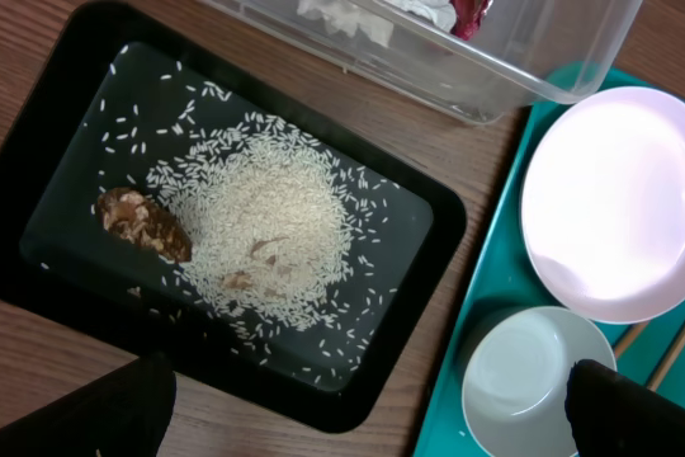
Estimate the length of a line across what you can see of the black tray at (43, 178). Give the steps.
True size ~ 27.0 cm
Edge pixels: (14, 126), (407, 338)
Size in pixels = sqrt((407 - 14)**2 + (338 - 126)**2) = 447 px
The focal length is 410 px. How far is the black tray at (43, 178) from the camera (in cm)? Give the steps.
Depth = focal length * true size / size in pixels = 410 * 27.0 / 447 = 24.8 cm
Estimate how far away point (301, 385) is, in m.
0.309
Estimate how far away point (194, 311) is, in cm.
29.1
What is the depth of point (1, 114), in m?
0.261
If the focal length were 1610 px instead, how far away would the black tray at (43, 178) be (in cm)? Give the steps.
Depth = focal length * true size / size in pixels = 1610 * 27.0 / 447 = 97.2 cm
